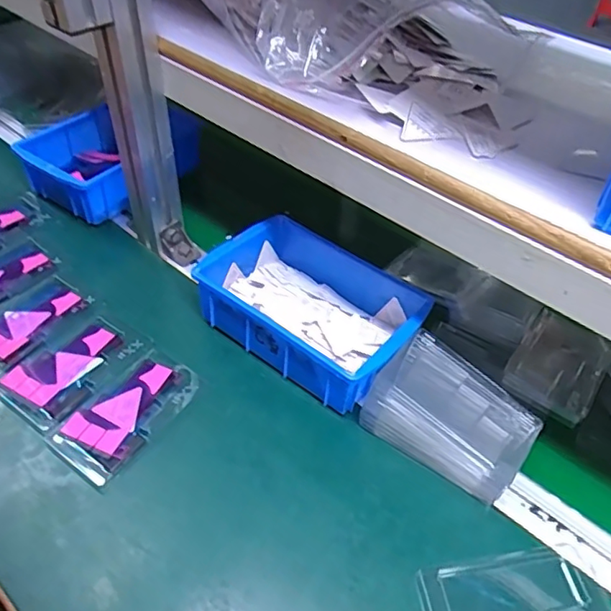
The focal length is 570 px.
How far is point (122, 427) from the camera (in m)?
0.498
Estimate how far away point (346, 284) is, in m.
0.534
